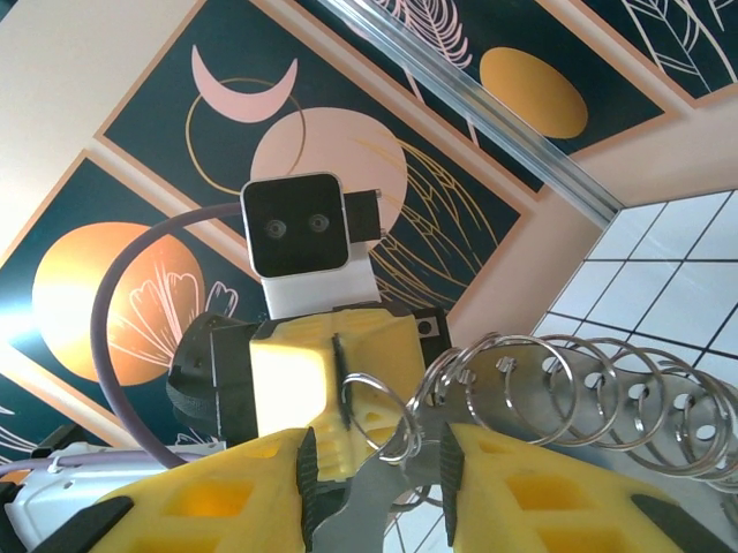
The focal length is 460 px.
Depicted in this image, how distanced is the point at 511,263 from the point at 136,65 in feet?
2.209

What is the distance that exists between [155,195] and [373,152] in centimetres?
35.0

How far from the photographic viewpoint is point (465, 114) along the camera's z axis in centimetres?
74.1

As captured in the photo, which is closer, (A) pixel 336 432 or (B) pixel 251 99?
(A) pixel 336 432

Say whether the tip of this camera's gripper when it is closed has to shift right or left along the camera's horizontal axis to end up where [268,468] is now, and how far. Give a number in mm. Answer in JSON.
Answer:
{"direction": "left", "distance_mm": 18}

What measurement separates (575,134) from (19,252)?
856mm

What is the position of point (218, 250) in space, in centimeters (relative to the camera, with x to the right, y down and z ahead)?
(-23.8, -4.9, 72.2)

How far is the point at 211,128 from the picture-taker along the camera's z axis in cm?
71.2

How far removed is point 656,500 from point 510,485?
1.9cm

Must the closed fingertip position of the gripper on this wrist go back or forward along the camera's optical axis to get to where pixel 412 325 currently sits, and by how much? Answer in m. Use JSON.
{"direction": "forward", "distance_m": 0.041}

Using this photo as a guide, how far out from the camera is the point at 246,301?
73.0 cm

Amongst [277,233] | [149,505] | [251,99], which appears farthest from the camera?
[251,99]

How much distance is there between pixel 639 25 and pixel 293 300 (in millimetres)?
464

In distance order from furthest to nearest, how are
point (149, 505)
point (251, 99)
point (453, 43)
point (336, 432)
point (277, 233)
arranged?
point (251, 99), point (453, 43), point (277, 233), point (336, 432), point (149, 505)

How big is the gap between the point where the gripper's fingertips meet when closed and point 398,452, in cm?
3.7

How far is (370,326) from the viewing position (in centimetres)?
13.1

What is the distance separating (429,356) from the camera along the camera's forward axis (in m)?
0.204

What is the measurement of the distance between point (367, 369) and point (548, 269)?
722mm

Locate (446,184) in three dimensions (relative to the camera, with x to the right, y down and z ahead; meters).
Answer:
(0.129, -0.159, 0.752)

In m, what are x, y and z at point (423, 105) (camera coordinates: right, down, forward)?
(0.090, -0.287, 0.742)

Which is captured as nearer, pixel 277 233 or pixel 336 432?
pixel 336 432

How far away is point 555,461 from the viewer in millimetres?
72

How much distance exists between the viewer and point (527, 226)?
0.764m

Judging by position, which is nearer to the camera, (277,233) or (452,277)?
(277,233)

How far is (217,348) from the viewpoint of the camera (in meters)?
0.184

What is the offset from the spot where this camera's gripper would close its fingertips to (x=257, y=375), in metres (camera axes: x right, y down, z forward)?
(-0.034, -0.008, 0.037)

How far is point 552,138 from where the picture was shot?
71.2 centimetres
